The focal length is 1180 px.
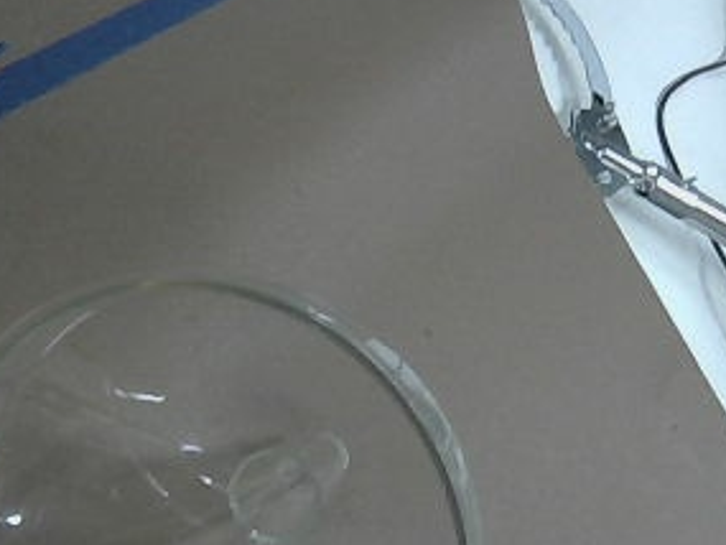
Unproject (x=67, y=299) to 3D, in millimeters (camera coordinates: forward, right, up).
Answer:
(284, -71, -7)

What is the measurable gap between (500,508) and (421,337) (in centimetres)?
5.8

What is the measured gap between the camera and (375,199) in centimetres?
36.3

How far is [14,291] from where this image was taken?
0.906 feet

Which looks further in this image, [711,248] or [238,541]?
[711,248]

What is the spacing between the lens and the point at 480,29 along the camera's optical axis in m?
0.42

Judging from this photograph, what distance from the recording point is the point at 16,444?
26.4cm

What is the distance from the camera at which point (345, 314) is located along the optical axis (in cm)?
34.1

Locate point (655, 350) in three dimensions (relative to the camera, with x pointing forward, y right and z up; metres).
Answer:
(0.437, 0.108, -0.029)

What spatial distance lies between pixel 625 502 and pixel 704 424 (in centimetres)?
6.3

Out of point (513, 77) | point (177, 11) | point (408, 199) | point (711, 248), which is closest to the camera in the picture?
point (177, 11)

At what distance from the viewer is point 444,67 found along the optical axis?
1.322ft

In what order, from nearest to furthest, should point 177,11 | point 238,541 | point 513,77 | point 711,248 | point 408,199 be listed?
1. point 238,541
2. point 177,11
3. point 408,199
4. point 513,77
5. point 711,248

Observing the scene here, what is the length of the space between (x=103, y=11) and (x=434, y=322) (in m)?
0.13

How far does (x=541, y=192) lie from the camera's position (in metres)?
0.42

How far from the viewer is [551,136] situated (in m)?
0.43

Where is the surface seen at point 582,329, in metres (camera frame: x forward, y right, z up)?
(0.412, 0.076, -0.020)

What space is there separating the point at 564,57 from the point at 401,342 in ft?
1.10

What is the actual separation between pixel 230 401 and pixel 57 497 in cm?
5.6

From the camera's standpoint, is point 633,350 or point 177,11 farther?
point 633,350

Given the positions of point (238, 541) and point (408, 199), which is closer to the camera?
point (238, 541)

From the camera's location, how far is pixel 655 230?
2.143 feet
